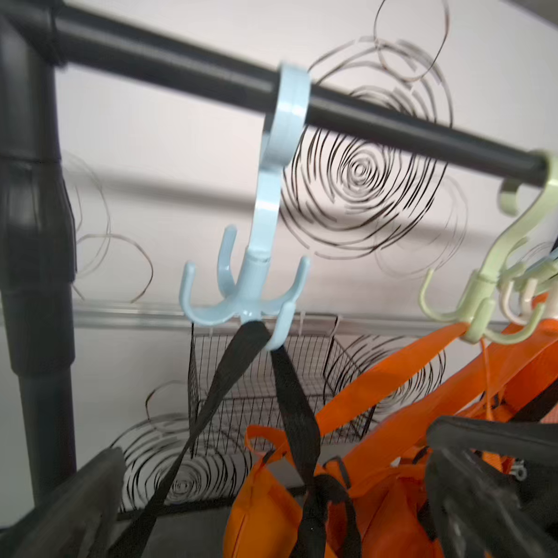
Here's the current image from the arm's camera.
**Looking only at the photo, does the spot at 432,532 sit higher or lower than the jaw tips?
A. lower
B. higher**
A

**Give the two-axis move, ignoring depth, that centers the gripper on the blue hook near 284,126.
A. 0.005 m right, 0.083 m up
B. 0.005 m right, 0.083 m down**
A

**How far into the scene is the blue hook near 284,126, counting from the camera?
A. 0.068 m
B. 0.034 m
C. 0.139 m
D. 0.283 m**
C

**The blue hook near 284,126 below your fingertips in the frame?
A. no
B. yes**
A

